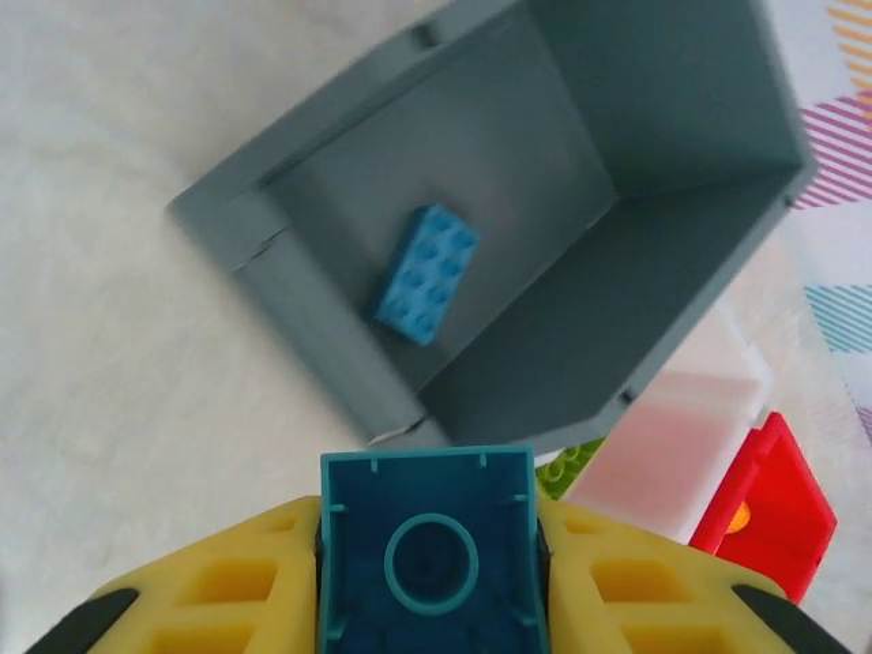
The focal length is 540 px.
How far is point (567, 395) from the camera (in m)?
0.21
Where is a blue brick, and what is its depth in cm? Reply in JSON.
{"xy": [432, 552], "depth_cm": 7.8}
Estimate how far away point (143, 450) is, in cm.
22.5
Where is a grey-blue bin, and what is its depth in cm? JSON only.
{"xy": [681, 111], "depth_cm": 28.1}
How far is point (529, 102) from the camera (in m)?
0.31
